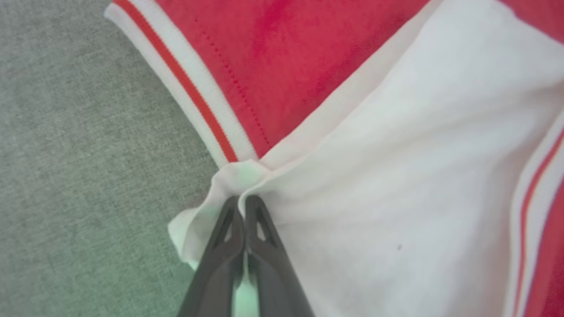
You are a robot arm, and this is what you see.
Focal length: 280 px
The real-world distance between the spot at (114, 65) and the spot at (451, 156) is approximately 12.5 cm.
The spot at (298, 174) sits 9.6 cm from the camera.
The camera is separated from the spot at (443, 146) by 10.5 cm.
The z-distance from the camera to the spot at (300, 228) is 10.1 cm.
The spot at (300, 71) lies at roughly 10.3 cm from the camera.
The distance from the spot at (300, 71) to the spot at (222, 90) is 2.8 cm.
